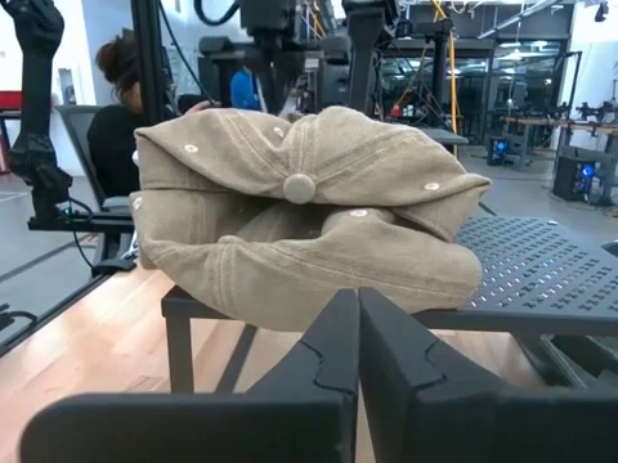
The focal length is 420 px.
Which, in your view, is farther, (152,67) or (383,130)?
(152,67)

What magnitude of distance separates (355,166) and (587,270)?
190 millimetres

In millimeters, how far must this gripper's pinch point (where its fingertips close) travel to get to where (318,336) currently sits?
35

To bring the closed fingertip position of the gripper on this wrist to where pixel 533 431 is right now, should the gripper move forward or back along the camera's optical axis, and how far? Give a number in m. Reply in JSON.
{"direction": "back", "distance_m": 0.074}

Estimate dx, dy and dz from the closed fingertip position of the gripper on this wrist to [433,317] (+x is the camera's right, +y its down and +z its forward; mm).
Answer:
(55, 29, 121)

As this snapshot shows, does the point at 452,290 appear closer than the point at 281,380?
No

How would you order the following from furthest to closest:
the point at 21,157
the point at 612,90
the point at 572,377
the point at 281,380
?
the point at 612,90 → the point at 21,157 → the point at 572,377 → the point at 281,380

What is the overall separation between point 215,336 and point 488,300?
0.308 m

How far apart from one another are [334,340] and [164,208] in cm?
18.1

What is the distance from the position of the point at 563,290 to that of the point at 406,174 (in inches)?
5.11

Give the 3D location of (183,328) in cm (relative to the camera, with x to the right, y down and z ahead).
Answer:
(-8.1, 6.3, 27.1)

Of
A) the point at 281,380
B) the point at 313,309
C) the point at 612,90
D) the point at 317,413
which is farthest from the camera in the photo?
the point at 612,90

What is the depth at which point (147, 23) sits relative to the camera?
552mm

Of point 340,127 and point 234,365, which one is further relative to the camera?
point 234,365

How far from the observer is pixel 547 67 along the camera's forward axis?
459.5cm

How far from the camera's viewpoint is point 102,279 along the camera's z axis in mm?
609

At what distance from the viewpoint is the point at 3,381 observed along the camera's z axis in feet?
1.291

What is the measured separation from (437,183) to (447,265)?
0.150ft

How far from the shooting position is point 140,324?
0.486 m

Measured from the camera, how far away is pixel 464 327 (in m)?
0.232

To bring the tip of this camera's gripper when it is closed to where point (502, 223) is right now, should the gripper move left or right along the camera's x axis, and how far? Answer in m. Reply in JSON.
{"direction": "right", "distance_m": 0.169}

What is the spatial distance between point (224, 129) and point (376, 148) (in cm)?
8.3

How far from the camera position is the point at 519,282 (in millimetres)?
265

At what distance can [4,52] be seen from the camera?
409.4cm

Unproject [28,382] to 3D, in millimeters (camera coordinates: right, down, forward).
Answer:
(-259, 140, 390)

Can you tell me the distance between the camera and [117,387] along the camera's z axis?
0.380 metres

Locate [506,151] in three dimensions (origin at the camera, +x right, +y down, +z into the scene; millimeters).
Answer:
(2464, -1003, 5111)
